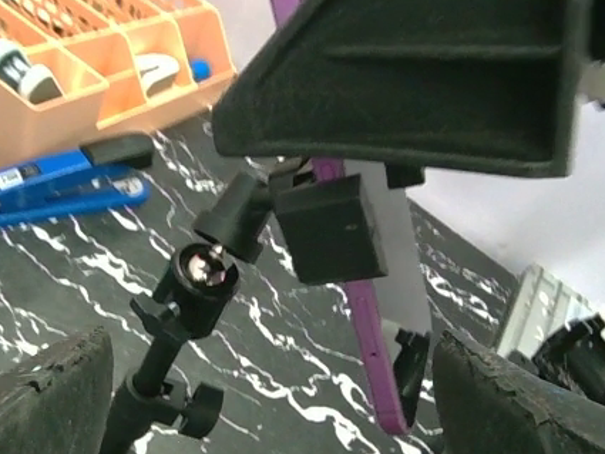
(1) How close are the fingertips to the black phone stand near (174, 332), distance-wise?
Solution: 84 millimetres
